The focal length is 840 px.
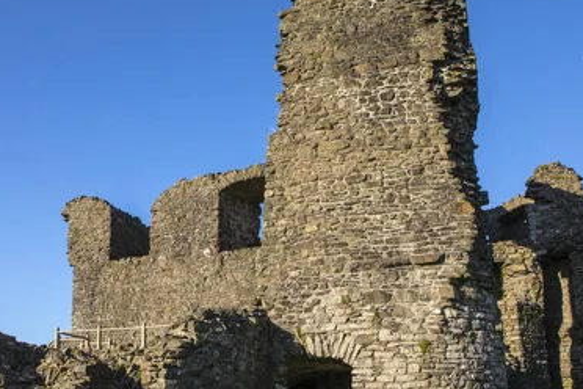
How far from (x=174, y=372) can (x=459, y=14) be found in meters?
9.31

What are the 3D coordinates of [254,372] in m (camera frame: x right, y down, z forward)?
(-0.70, 3.39, 15.81)

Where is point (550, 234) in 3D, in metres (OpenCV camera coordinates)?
(9.34, 1.46, 30.82)

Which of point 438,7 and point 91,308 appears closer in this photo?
point 438,7

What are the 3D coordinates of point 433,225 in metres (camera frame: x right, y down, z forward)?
(2.68, 0.59, 16.08)

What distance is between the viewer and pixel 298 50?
1833 cm

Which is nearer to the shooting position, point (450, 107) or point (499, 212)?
point (450, 107)

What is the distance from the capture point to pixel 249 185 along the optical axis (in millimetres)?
26225

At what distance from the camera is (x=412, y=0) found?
1761cm

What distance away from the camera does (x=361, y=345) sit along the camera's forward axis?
1574cm

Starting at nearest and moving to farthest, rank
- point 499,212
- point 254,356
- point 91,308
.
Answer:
1. point 254,356
2. point 91,308
3. point 499,212

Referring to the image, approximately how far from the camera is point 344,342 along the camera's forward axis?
15904 millimetres

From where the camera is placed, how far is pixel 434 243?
15952 mm

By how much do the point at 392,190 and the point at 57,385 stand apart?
768 cm

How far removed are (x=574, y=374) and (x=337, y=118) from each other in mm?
16910

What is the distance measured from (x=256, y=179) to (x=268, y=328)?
376 inches

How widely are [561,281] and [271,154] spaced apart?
55.5 feet

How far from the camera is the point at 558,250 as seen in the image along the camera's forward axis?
1201 inches

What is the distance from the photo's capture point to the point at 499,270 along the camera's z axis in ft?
95.9

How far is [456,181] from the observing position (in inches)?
640

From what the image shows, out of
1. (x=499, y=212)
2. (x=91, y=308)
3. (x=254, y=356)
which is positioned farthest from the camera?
(x=499, y=212)

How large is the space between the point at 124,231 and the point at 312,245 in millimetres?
13324
